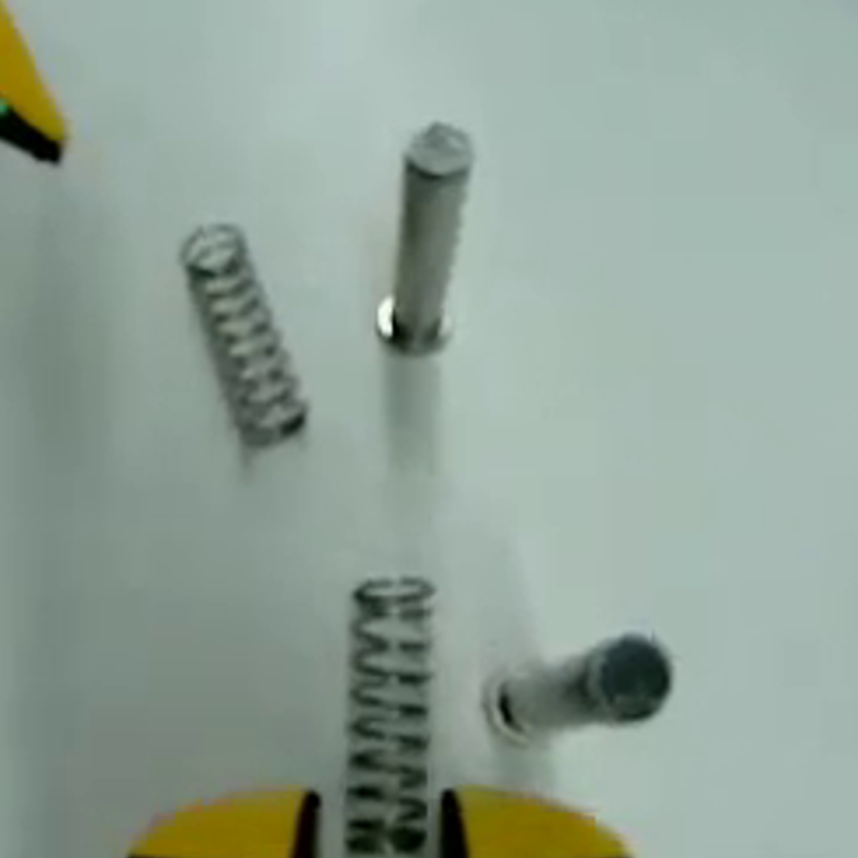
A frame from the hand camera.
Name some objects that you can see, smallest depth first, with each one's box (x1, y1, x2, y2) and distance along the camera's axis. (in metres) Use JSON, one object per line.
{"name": "metal pin", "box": [483, 634, 672, 742], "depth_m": 0.083}
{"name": "metal pin", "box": [378, 123, 473, 354], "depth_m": 0.114}
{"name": "metal spring", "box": [343, 578, 434, 854], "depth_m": 0.135}
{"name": "metal spring", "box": [182, 224, 308, 448], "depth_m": 0.151}

